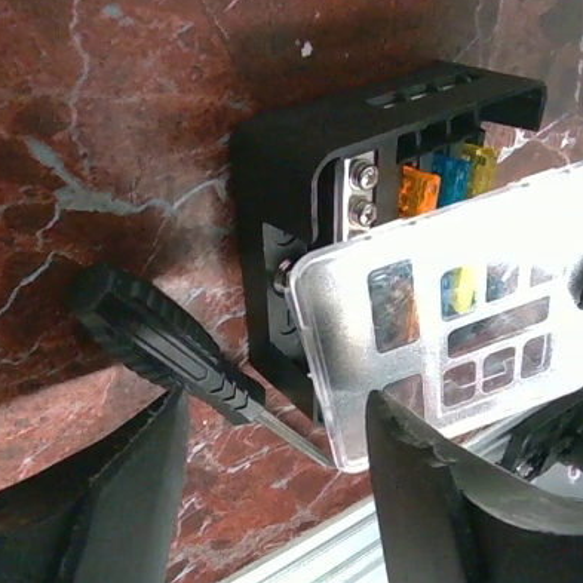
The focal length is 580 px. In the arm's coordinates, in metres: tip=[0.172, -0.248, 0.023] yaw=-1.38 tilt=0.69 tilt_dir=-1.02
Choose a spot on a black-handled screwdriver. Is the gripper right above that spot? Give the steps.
Black-handled screwdriver: at (152, 331)
Spot straight below the gripper: (237, 378)
Offset right in the image ≈ -0.018 m
Offset up in the image ≈ 0.021 m
Image right, in the arm's axes = (cos(yaw), sin(yaw)) = (cos(-1.38), sin(-1.38)) = (0.190, -0.982)
Image up, in the arm's axes = (-sin(yaw), cos(yaw)) = (0.982, 0.190)
Move = offset right × image right + offset up × image up = -0.018 × (0.190, -0.982) + 0.021 × (0.982, 0.190) = (0.017, 0.022) m
New position = tip + move = (0.172, -0.248) + (0.017, 0.022) = (0.189, -0.226) m
Length of the move = √(0.017² + 0.022²) = 0.028 m
Lined up (within 0.02 m)? 0.028 ≥ 0.02, so no
